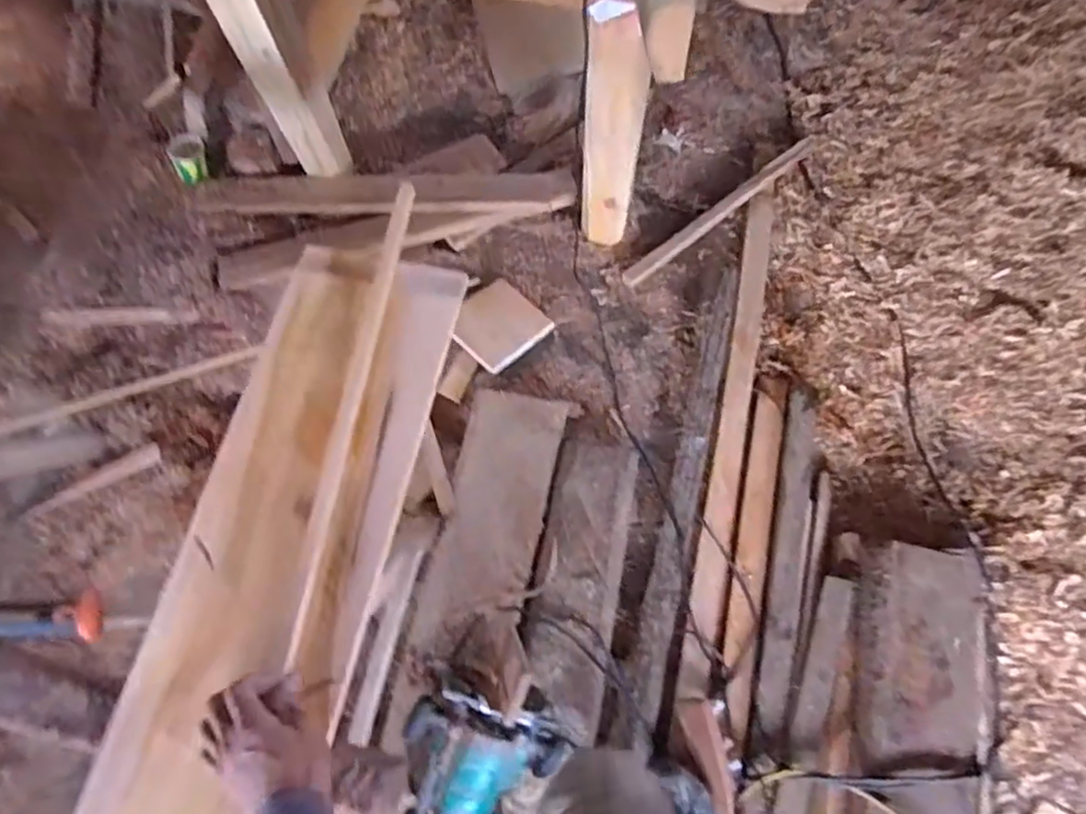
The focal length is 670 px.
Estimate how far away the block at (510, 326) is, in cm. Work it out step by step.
Edges: (467, 297), (527, 352)
Actual span ≈ 18.7 cm
Span in pixels = √((527 - 467)² + (352 - 297)²) = 81 px
Distance from the camera = focal length · actual span / span in pixels = 670 · 18.7 / 81 = 154.7 cm
